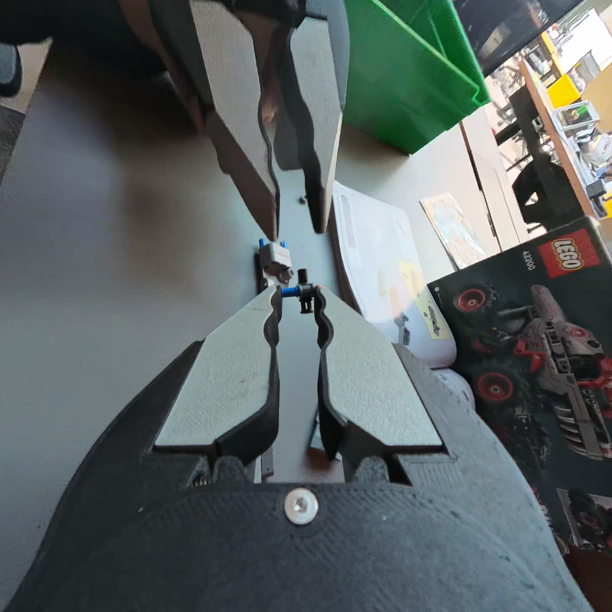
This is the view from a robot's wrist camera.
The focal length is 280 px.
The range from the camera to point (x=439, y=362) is 27.5 centimetres.
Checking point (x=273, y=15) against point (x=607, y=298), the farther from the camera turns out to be point (x=607, y=298).
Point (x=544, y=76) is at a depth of 409.8 centimetres.
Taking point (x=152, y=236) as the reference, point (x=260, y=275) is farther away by 3.5 centimetres.
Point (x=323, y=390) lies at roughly 7.7 centimetres from the camera.
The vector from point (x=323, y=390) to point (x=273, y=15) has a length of 18.3 centimetres.
